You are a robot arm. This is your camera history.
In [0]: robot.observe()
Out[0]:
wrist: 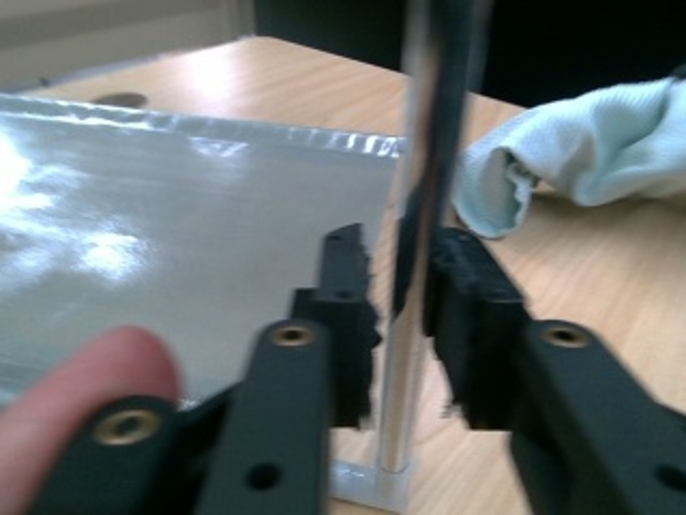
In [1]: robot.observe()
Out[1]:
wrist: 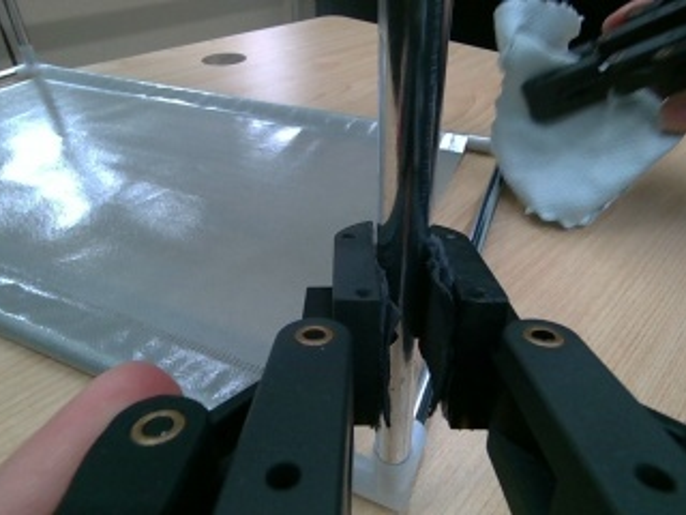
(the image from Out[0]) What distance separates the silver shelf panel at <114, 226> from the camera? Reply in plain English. 272 mm, roughly.
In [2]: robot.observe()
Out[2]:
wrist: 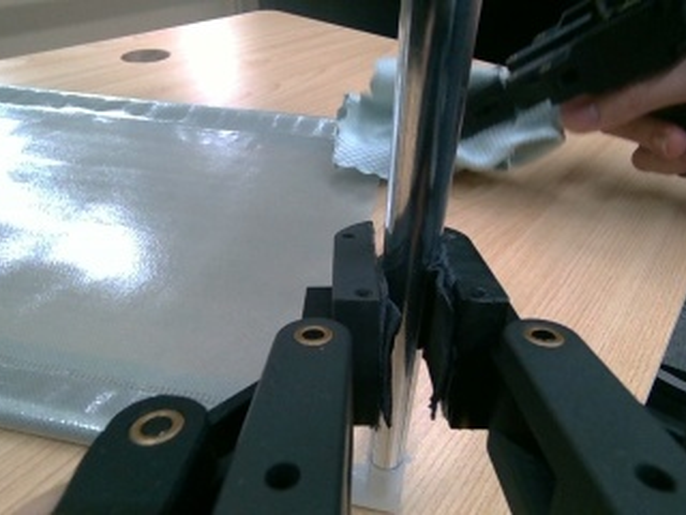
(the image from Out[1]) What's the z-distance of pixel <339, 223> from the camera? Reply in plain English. Maybe 268 mm.
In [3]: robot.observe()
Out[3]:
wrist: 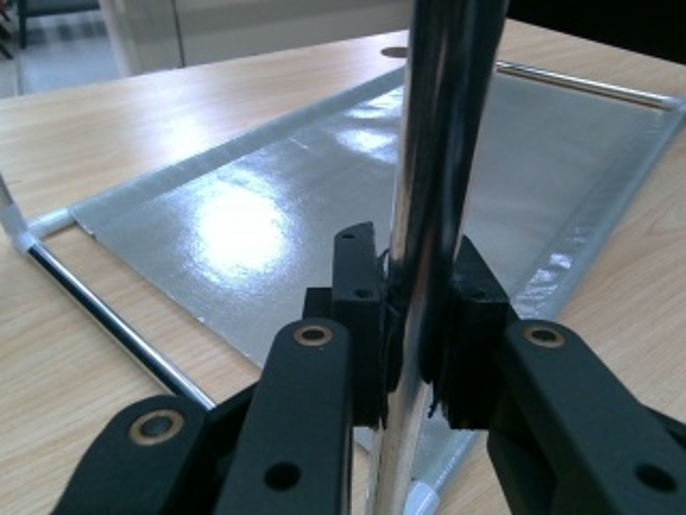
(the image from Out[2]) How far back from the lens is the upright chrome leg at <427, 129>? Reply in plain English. Close to 76 mm.
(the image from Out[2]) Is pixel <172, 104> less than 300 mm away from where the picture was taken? no
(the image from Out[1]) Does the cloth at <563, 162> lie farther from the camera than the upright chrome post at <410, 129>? yes
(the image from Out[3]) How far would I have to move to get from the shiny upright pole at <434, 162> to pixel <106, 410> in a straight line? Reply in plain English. About 182 mm apart.
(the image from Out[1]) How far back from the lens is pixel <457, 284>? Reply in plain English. That's 81 mm.
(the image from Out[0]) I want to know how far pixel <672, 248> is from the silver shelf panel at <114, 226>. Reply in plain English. Somewhere around 328 mm.
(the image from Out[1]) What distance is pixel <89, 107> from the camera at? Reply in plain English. It's 410 mm away.
